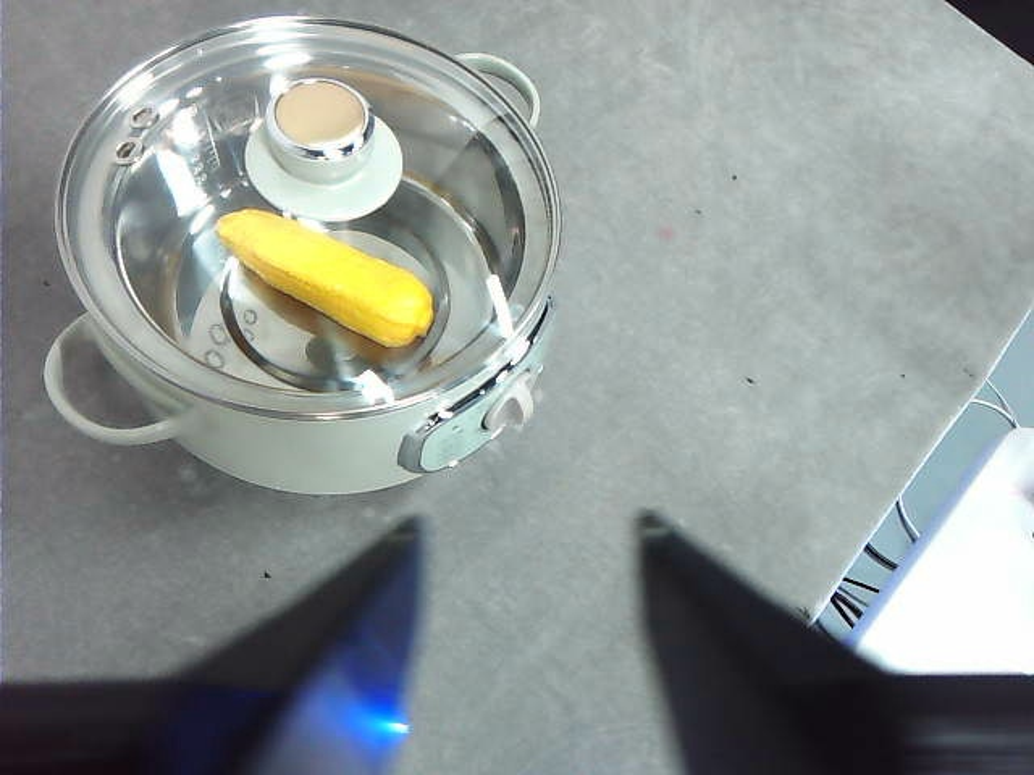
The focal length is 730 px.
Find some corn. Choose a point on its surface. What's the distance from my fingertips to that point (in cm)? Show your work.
Where the fingertips would meet: at (528, 536), depth ≈ 13.3 cm
Corn: at (328, 275), depth ≈ 39.9 cm
Ahead = object depth − fingertip depth = 39.9 − 13.3 = 26.6 cm
Right of the fingertips ≈ -10.9 cm
Down from the fingertips ≈ -8.9 cm
Total distance = √(ahead² + right² + down²) = √(26.6² + (-10.9)² + (-8.9)²) = 30.1 cm
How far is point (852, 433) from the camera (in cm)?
52.7
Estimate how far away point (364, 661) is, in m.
0.097
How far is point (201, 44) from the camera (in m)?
0.393
